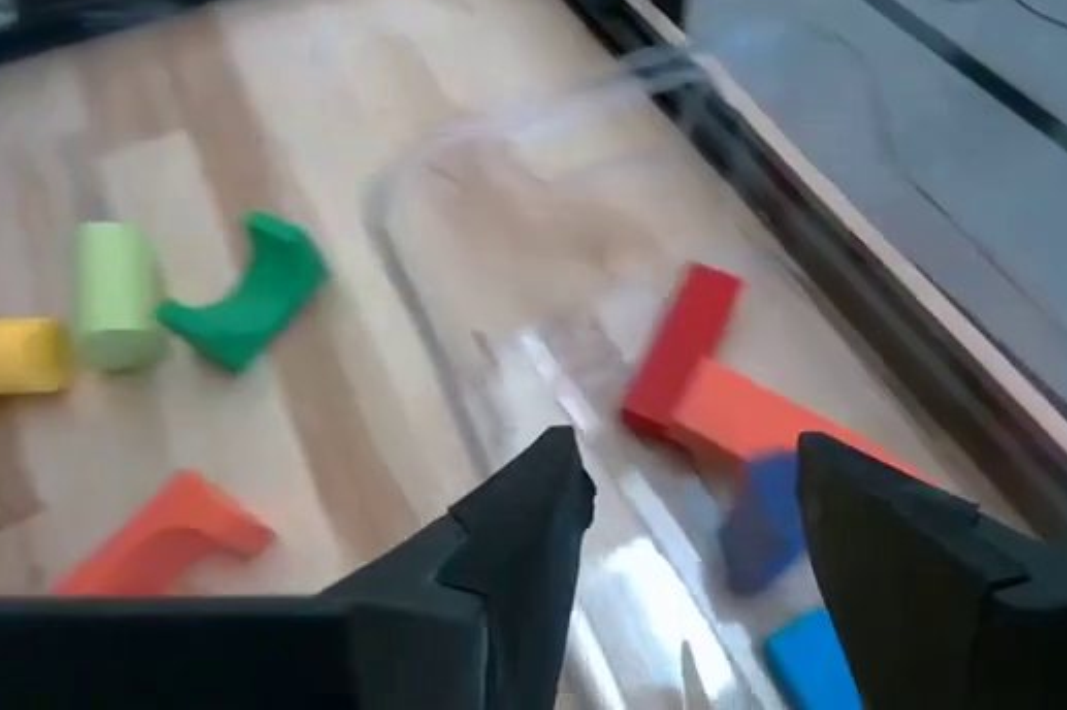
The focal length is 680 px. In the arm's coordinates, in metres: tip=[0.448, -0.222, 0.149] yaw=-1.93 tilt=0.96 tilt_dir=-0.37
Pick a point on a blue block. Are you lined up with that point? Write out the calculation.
Blue block: at (805, 655)
Where the gripper would land if lowered vertically: (660, 638)
Offset right in the picture: about 0.045 m
Offset up in the picture: about -0.009 m
Picture right, in the arm's axes = (cos(yaw), sin(yaw)) = (cos(-1.93), sin(-1.93)) = (-0.352, -0.936)
Picture up, in the arm's axes = (-sin(yaw), cos(yaw)) = (0.936, -0.352)
Move = offset right * picture right + offset up * picture up = 0.045 * (-0.352, -0.936) + (-0.009) * (0.936, -0.352) = (-0.024, -0.039) m
New position = tip + move = (0.448, -0.222) + (-0.024, -0.039) = (0.424, -0.261) m
Length of the move = sqrt((-0.024)^2 + (-0.039)^2) = 0.046 m
Lined up (within 0.02 m)? 0.046 >= 0.02, so no
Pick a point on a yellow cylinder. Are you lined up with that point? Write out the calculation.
Yellow cylinder: at (11, 347)
Where the gripper would land if lowered vertically: (660, 638)
Offset right in the picture: about -0.249 m
Offset up in the picture: about 0.096 m
Picture right, in the arm's axes = (cos(yaw), sin(yaw)) = (cos(-1.93), sin(-1.93)) = (-0.352, -0.936)
Picture up, in the arm's axes = (-sin(yaw), cos(yaw)) = (0.936, -0.352)
Move = offset right * picture right + offset up * picture up = -0.249 * (-0.352, -0.936) + 0.096 * (0.936, -0.352) = (0.178, 0.199) m
New position = tip + move = (0.448, -0.222) + (0.178, 0.199) = (0.626, -0.023) m
Length of the move = sqrt(0.178^2 + 0.199^2) = 0.267 m
Lined up (within 0.02 m)? 0.267 >= 0.02, so no
